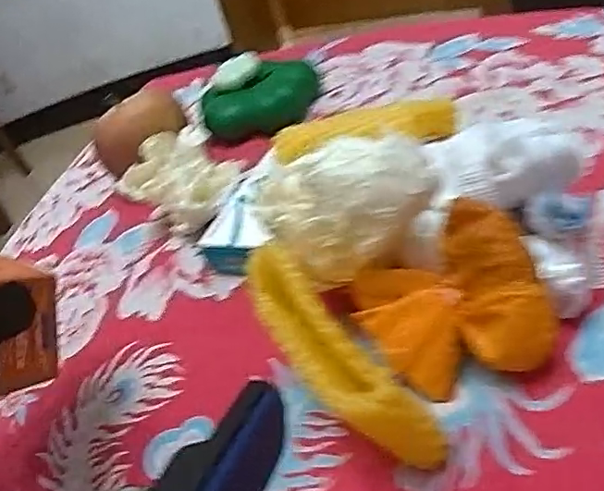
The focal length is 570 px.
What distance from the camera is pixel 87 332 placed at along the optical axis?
0.30m

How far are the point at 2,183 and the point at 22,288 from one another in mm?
2339

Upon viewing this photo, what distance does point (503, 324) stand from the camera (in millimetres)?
173

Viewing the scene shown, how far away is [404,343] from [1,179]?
2463 mm

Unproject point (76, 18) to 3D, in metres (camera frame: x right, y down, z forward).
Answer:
(-0.934, -0.848, 1.985)

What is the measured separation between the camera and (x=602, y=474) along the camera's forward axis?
0.496 ft

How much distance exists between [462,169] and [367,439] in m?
0.11

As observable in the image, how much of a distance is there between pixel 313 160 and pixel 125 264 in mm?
179

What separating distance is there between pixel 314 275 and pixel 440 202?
6.7 centimetres

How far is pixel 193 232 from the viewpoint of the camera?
332mm

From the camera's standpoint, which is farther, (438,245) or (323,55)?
(323,55)

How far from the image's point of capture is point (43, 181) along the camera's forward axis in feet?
6.57

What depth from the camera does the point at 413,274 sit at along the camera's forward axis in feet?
0.65

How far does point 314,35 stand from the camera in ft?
7.01

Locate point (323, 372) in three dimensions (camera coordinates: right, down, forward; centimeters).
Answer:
(0.5, 3.6, 15.8)

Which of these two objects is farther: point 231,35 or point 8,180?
point 8,180

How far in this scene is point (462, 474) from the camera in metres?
0.17

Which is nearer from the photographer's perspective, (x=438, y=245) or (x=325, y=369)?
(x=325, y=369)

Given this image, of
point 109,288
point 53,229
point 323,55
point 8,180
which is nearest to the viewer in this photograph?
point 109,288

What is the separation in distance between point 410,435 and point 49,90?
2.47 meters

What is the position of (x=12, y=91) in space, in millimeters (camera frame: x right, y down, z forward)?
(-1340, -653, 2250)

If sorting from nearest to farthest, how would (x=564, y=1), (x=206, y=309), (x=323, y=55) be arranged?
(x=206, y=309)
(x=323, y=55)
(x=564, y=1)

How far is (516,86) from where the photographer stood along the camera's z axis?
343 mm
